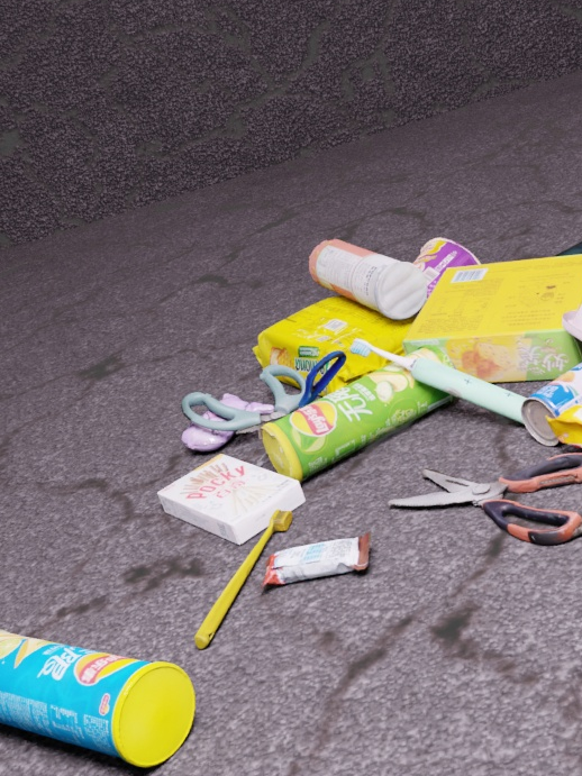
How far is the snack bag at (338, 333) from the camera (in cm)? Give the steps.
Opposite edges: (254, 352), (409, 322)
True span across the line of sight ≈ 20.5 cm
Span in pixels = sqrt((409 - 254)^2 + (352 - 322)^2) = 158 px
Focal length ≈ 1030 px
Distance = focal length * true span / span in pixels = 1030 * 20.5 / 158 = 133.6 cm
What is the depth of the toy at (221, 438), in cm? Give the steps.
Opposite edges: (190, 450), (259, 402)
True span across the line of sight ≈ 10.0 cm
Span in pixels = sqrt((259 - 190)^2 + (450 - 402)^2) = 84 px
Distance = focal length * true span / span in pixels = 1030 * 10.0 / 84 = 122.6 cm
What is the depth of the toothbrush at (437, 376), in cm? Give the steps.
Opposite edges: (353, 340), (521, 409)
True span across the line of sight ≈ 18.8 cm
Span in pixels = sqrt((521 - 353)^2 + (409 - 340)^2) = 182 px
Distance = focal length * true span / span in pixels = 1030 * 18.8 / 182 = 106.4 cm
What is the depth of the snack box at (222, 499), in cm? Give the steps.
Opposite edges: (157, 493), (304, 500)
True span across the line of sight ≈ 15.2 cm
Span in pixels = sqrt((304 - 157)^2 + (500 - 493)^2) = 147 px
Distance = focal length * true span / span in pixels = 1030 * 15.2 / 147 = 106.5 cm
